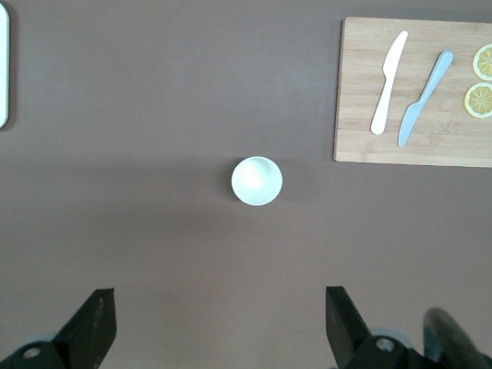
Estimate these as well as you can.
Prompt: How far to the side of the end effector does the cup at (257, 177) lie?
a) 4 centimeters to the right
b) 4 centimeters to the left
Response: a

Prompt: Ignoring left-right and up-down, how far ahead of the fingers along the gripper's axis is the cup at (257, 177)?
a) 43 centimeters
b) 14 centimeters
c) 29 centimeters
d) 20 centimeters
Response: a

